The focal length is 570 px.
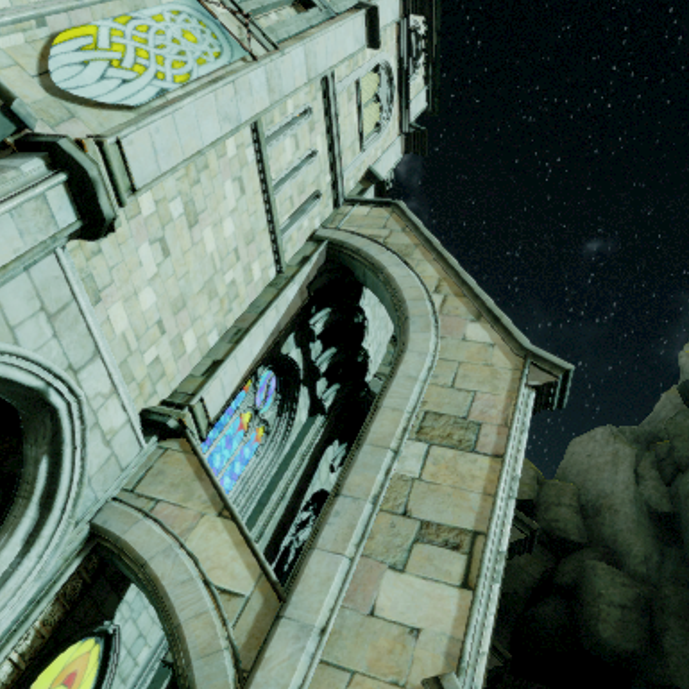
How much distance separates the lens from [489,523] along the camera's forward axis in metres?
6.93

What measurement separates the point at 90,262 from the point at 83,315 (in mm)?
917

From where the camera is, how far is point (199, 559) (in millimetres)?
6997

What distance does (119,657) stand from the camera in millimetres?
9101

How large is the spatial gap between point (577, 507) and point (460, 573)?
14227 mm

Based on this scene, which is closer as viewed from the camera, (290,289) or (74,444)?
(74,444)

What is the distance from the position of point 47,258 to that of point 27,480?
2.78 metres

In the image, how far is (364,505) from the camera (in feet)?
24.0

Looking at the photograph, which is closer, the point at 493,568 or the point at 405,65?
the point at 493,568

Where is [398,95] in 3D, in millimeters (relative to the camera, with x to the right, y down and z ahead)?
(1734, -7938, 18955)

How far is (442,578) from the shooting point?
6.46 metres

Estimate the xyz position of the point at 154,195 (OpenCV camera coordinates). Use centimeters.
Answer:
(-281, -218, 867)

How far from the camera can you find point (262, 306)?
11.6 metres

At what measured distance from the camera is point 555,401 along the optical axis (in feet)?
31.1

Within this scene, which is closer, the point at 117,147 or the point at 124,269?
the point at 117,147

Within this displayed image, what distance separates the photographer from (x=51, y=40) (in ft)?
25.1

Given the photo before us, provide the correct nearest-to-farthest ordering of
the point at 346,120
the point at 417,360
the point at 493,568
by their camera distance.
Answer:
the point at 493,568, the point at 417,360, the point at 346,120

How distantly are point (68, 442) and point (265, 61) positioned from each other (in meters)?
7.01

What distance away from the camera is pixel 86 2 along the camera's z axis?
8136mm

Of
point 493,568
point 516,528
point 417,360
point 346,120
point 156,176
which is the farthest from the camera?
point 346,120

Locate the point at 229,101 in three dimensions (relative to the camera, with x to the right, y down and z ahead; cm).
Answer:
(-180, -379, 927)

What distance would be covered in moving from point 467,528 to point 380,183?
11592 millimetres

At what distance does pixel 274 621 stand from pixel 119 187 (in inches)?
214
